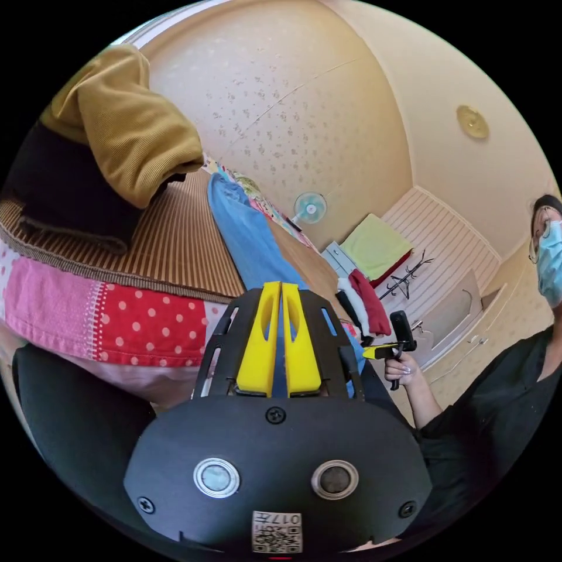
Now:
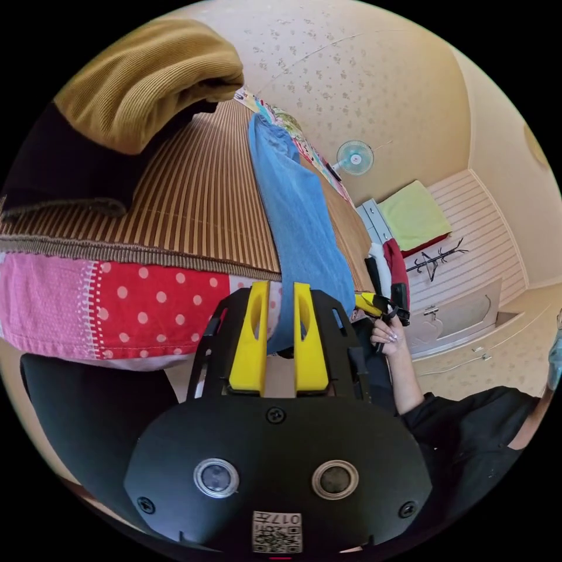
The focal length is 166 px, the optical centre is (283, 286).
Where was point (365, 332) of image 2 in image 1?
hidden
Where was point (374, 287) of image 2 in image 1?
[350, 317]
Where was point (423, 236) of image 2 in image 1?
[388, 261]
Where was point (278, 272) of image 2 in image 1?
hidden
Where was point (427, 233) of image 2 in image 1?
[390, 257]
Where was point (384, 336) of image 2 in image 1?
moved
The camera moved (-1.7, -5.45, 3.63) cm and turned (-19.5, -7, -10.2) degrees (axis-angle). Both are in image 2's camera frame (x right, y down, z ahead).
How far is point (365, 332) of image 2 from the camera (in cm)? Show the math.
Match in image 1: hidden, so can't triangulate
Estimated depth ≈ 52.9 cm
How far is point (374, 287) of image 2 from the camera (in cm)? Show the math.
Match in image 1: (350, 317)
Lens distortion: too large to triangulate
Estimated depth ≈ 82.0 cm
